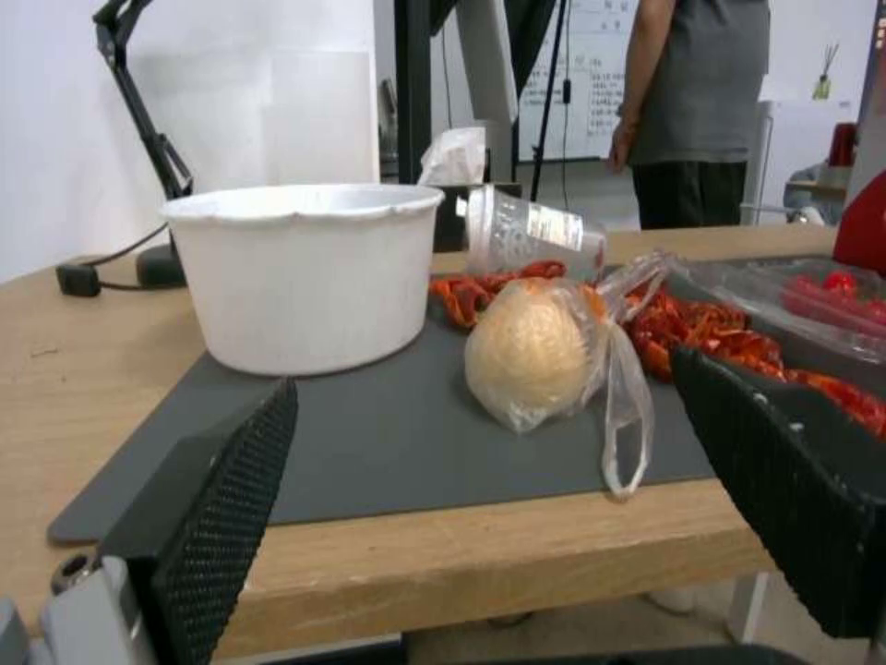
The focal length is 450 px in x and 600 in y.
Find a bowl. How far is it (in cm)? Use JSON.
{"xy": [305, 277], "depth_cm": 29.7}
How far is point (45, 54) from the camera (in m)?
0.67
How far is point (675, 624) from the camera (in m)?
1.12
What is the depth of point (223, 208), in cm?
42.3
